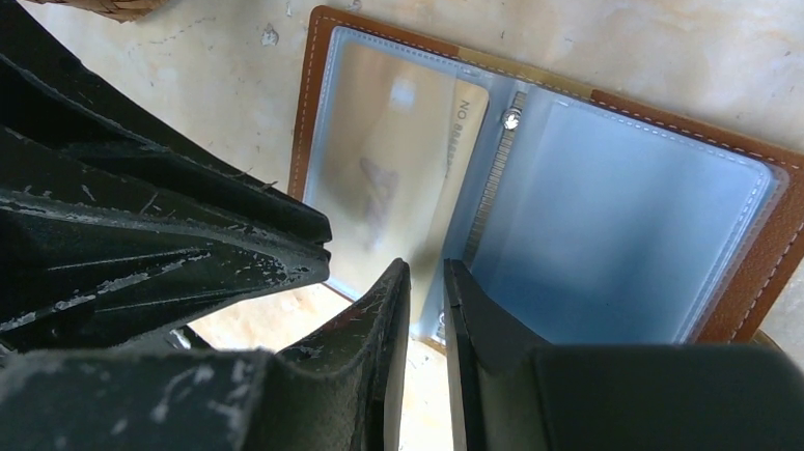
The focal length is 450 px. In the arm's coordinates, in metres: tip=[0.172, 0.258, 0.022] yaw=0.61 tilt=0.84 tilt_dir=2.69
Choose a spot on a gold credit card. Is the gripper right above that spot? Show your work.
Gold credit card: at (405, 118)
Where the gripper would land: (428, 266)
Gap right in the image: about -0.006 m
Gap up in the image: about 0.048 m
Image right, in the arm's axes = (cos(yaw), sin(yaw)) = (cos(0.61), sin(0.61)) = (0.820, 0.573)
Image up, in the arm's axes = (-sin(yaw), cos(yaw)) = (-0.573, 0.820)
Move = gap right * image right + gap up * image up = -0.006 * (0.820, 0.573) + 0.048 * (-0.573, 0.820) = (-0.032, 0.036) m
New position = tip + move = (0.172, 0.258) + (-0.032, 0.036) = (0.140, 0.294) m
Distance to move = sqrt((-0.032)^2 + 0.036^2) = 0.048 m
Lined up (within 0.02 m)? 0.048 >= 0.02, so no
